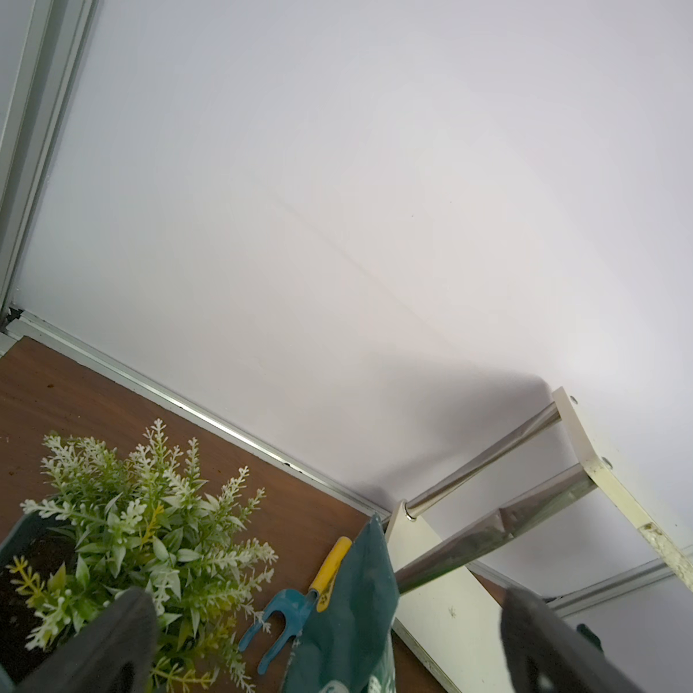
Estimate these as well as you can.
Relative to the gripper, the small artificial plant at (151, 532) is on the left.
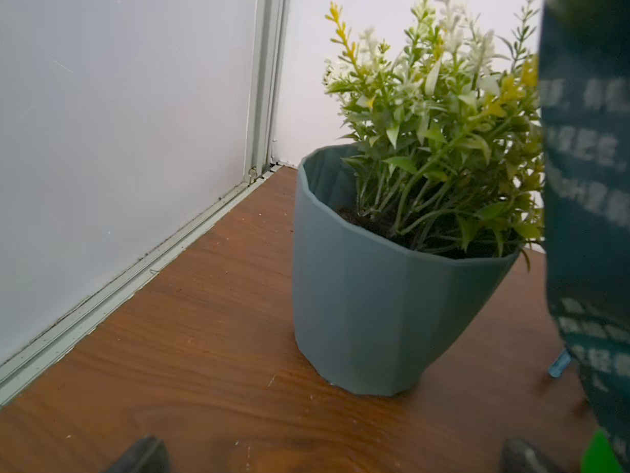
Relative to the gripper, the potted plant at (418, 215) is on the right.
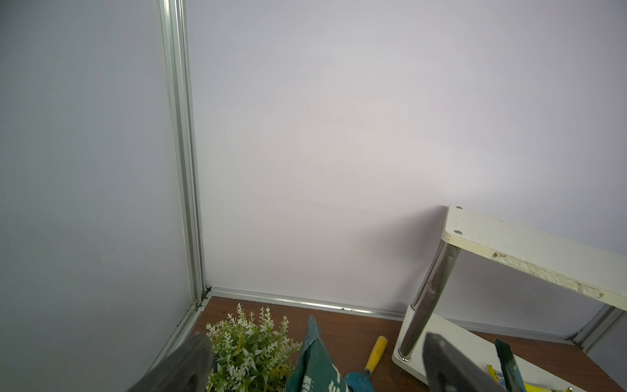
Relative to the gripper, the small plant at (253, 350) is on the left.
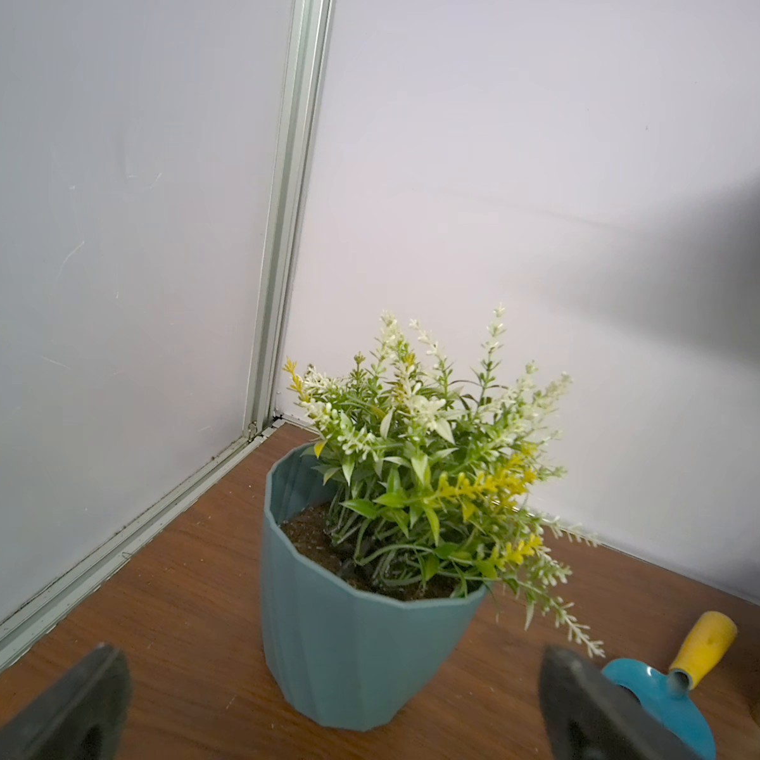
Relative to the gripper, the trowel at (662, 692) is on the right.
